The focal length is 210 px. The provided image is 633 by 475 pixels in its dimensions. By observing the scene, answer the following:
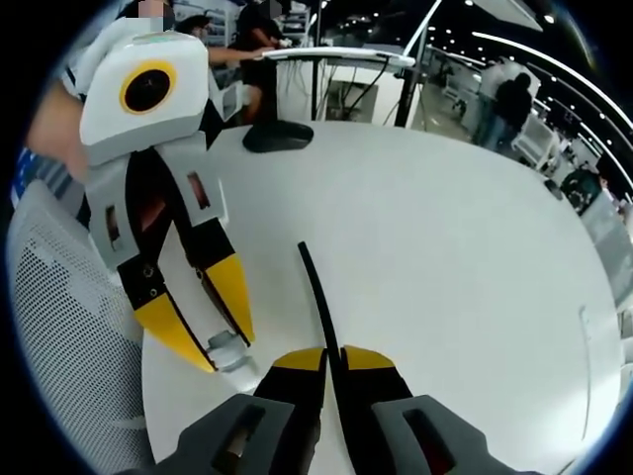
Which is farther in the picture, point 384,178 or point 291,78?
point 291,78

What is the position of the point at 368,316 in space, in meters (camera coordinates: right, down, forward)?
(0.029, 0.050, 0.140)

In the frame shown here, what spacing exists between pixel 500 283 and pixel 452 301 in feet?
0.256

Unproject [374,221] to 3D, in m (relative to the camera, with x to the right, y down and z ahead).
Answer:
(0.045, -0.023, 0.194)

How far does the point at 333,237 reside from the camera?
17.9 centimetres

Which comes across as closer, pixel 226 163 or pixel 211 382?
pixel 211 382

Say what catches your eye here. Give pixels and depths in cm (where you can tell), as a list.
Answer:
- cable (317, 291)
- gland (232, 357): 8.6 cm

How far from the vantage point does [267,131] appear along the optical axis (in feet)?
0.799

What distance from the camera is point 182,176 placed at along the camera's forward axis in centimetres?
9.3

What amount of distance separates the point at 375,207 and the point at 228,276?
15.6 centimetres

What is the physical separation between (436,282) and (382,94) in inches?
67.05

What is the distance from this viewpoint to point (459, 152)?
0.330 meters

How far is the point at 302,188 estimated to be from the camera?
0.702 feet

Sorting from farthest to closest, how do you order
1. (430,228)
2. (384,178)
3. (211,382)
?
(384,178) > (430,228) > (211,382)

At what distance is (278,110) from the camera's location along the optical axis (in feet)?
4.256

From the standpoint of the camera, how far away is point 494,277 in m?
0.165

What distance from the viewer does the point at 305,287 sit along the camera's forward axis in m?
0.150

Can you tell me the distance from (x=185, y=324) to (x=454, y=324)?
0.599 ft
